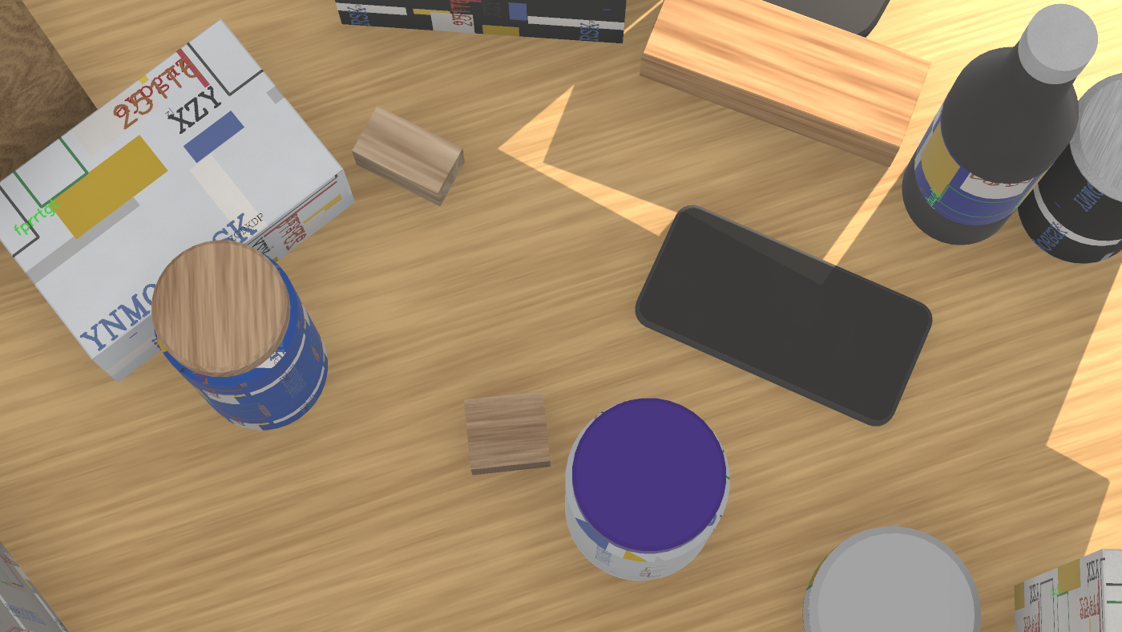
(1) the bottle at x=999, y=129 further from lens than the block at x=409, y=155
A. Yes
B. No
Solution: B.
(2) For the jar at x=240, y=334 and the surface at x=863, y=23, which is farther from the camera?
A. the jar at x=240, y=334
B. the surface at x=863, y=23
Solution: B.
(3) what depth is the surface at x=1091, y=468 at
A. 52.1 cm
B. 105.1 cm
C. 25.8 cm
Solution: B.
